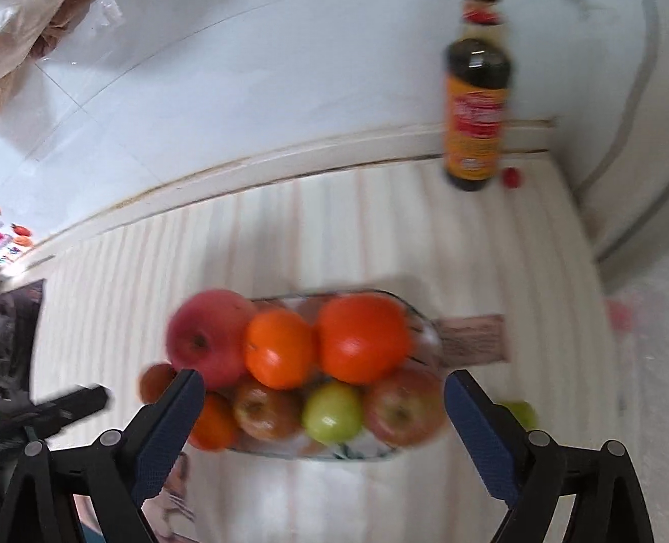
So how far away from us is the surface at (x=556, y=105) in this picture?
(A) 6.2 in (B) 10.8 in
B
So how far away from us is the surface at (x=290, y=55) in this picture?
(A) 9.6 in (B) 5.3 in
A
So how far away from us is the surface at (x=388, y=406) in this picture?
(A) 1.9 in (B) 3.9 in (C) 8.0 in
C
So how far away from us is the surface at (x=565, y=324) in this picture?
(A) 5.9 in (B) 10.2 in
B
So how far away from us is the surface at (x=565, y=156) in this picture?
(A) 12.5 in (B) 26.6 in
A
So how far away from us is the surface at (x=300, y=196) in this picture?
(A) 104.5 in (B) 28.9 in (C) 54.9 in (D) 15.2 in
D
